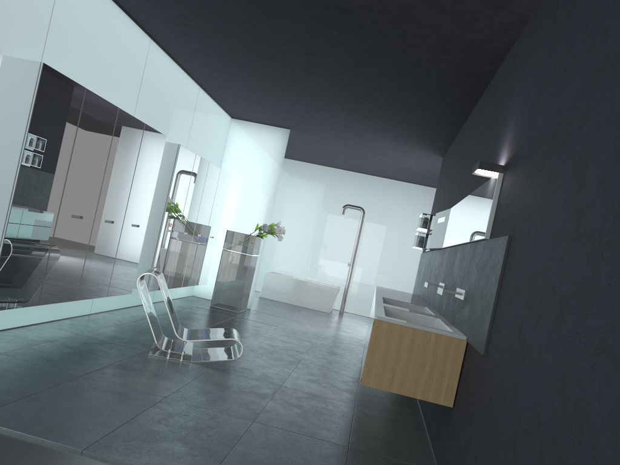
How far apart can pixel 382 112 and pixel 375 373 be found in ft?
16.8

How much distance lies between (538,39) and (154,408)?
160 inches

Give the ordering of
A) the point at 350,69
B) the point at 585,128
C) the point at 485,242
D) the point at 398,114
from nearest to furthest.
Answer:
the point at 585,128, the point at 485,242, the point at 350,69, the point at 398,114

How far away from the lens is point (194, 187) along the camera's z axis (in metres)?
8.78

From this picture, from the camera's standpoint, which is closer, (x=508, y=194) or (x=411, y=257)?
(x=508, y=194)

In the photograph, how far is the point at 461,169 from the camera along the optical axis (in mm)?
7061

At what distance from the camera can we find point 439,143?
374 inches

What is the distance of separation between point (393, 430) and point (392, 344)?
4.03 ft

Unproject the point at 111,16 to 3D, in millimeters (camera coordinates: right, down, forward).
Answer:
(-2288, -2617, 6175)

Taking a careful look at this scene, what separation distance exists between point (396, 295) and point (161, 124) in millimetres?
4329

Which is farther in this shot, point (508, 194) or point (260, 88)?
point (260, 88)

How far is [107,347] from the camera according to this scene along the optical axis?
18.8 feet

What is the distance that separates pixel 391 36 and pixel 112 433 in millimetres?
4439

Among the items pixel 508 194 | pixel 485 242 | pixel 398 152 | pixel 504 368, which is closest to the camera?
pixel 504 368

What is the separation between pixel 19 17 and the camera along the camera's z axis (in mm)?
4805

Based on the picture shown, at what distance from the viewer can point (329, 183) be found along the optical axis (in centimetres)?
1470

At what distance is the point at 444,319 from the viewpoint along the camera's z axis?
17.5ft

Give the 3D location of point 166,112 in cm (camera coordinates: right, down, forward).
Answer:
(-216, -199, 812)

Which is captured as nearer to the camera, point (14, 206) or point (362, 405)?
point (14, 206)

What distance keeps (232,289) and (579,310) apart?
8481 millimetres

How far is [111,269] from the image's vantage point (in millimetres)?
6630

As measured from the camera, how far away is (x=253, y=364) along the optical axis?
6402 mm

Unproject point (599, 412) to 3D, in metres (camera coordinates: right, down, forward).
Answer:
(0.95, 0.55, 1.77)
